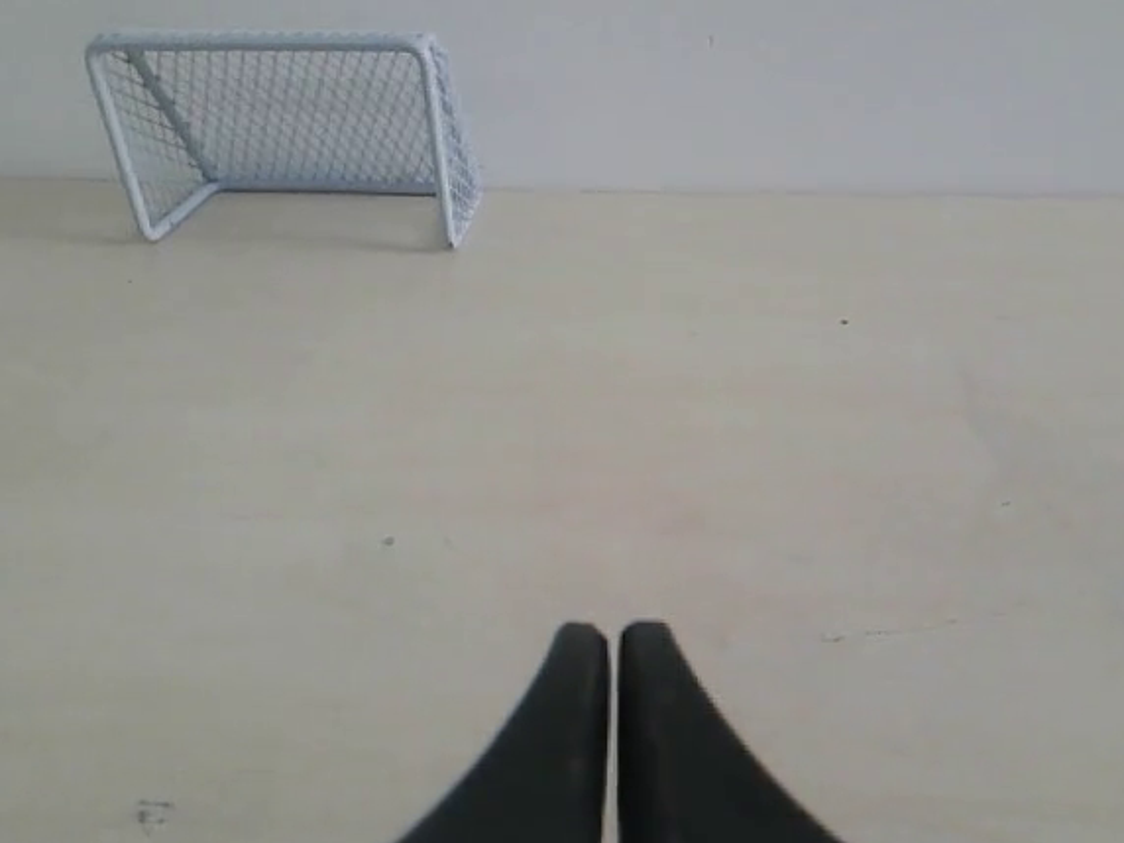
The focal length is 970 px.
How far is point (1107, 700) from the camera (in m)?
0.318
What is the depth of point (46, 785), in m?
0.303
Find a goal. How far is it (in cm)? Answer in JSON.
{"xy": [207, 112], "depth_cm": 63.1}
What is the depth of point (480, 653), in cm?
33.9
